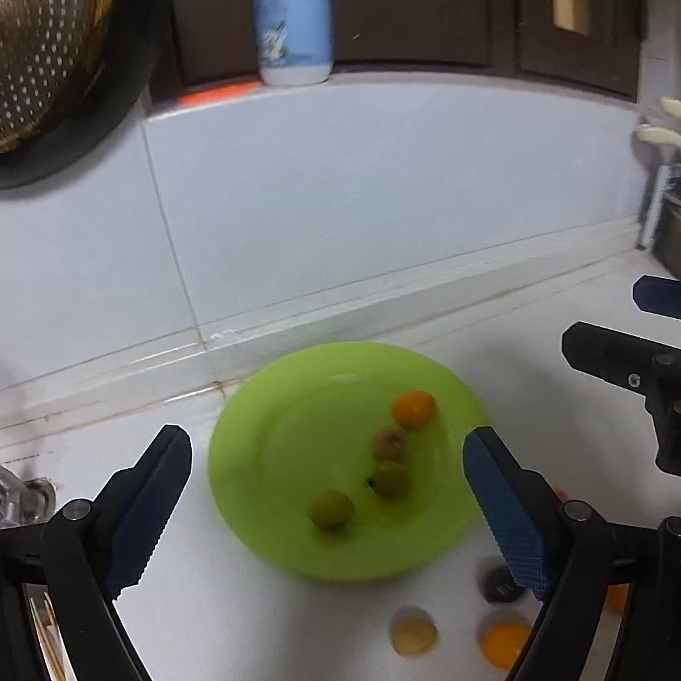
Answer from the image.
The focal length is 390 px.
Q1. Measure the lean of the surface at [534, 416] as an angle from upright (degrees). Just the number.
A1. 90

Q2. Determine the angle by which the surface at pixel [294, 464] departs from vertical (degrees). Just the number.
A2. 87

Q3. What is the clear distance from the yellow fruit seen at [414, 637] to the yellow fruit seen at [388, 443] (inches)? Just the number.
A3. 5

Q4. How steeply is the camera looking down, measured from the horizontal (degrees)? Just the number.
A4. 41

